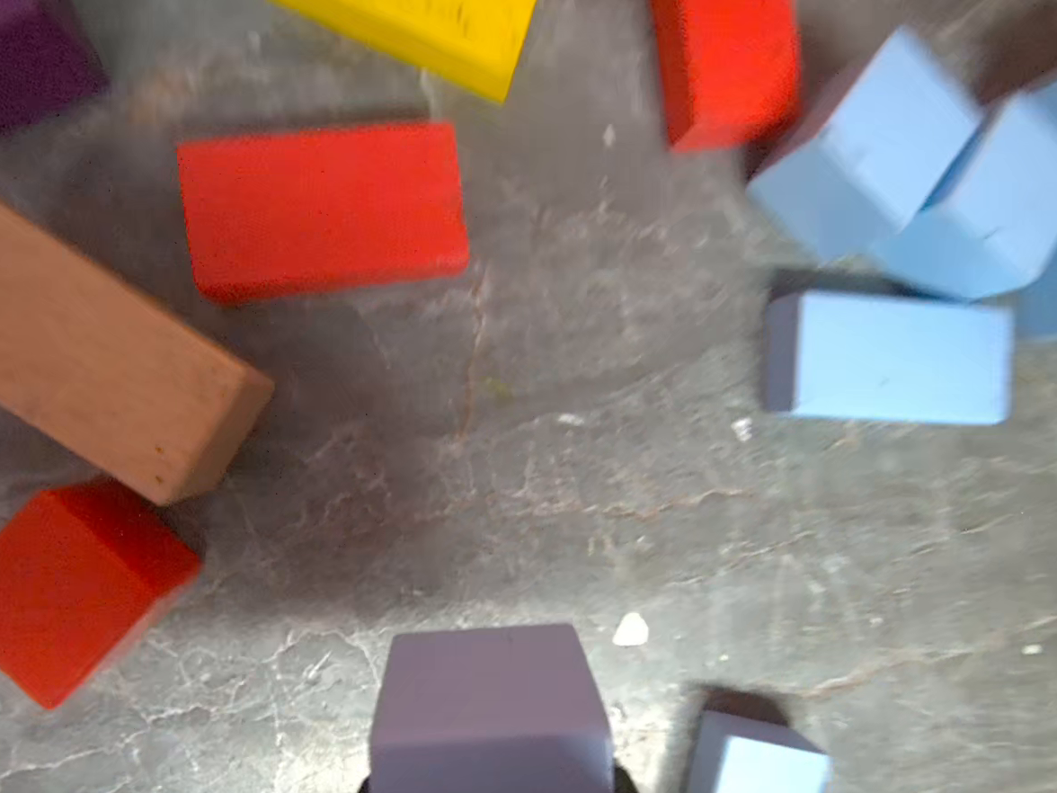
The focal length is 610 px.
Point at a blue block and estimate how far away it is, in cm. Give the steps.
Pixel: (863, 359)
Edges: (767, 351), (1011, 364)
Apparent size = √((1011 − 767)² + (364 − 351)²) = 244 px
Physical size ≈ 6.4 cm
Depth = focal length × physical size ÷ apparent size = 610 × 6.4 ÷ 244 = 16.0 cm
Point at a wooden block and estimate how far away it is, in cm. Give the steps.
Pixel: (0, 302)
Edges: (29, 422), (120, 281)
Apparent size = √((120 − 29)² + (422 − 281)²) = 168 px
Physical size ≈ 3.0 cm
Depth = focal length × physical size ÷ apparent size = 610 × 3.0 ÷ 168 = 10.9 cm
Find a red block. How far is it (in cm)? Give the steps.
Pixel: (330, 209)
Edges: (187, 226), (461, 191)
Apparent size = √((461 − 187)² + (226 − 191)²) = 276 px
Physical size ≈ 5.9 cm
Depth = focal length × physical size ÷ apparent size = 610 × 5.9 ÷ 276 = 13.0 cm
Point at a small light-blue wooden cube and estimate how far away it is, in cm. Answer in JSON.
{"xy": [851, 175], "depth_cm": 13.5}
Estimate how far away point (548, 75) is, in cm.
15.1
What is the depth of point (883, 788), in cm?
17.6
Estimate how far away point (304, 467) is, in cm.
14.8
